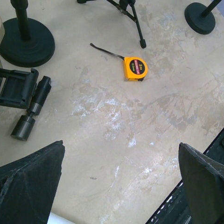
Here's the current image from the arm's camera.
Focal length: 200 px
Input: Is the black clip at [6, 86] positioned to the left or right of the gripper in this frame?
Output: Left
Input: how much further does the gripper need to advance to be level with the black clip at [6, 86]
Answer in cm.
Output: Around 12 centimeters
